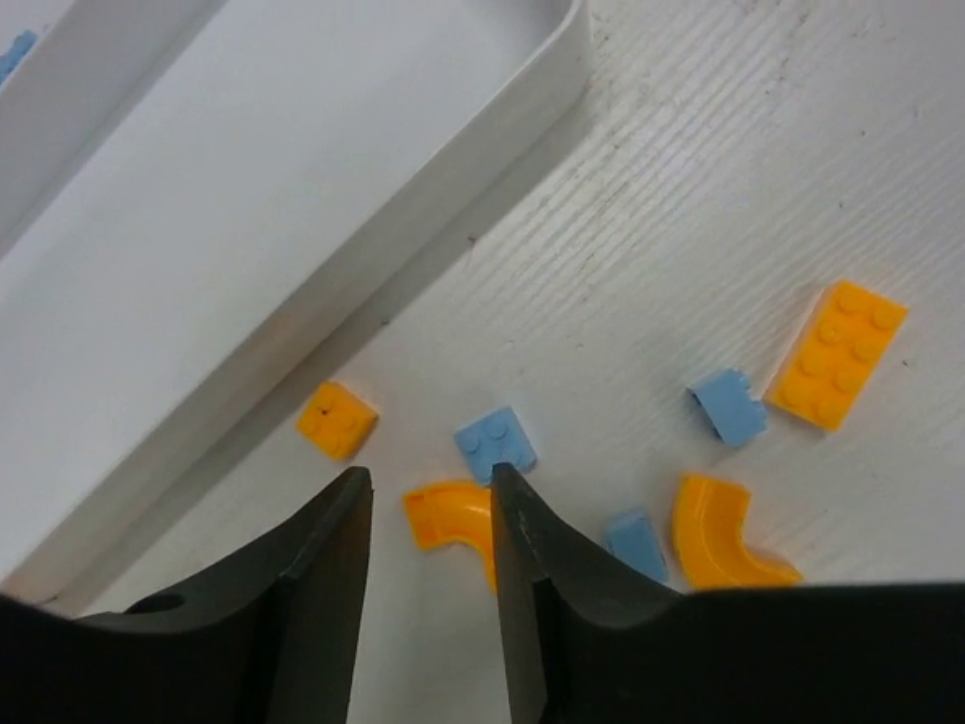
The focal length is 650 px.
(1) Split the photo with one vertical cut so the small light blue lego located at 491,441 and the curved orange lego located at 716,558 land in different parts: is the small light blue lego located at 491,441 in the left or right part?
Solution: left
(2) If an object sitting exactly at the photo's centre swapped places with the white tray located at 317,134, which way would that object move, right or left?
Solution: left
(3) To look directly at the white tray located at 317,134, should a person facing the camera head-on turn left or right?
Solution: right
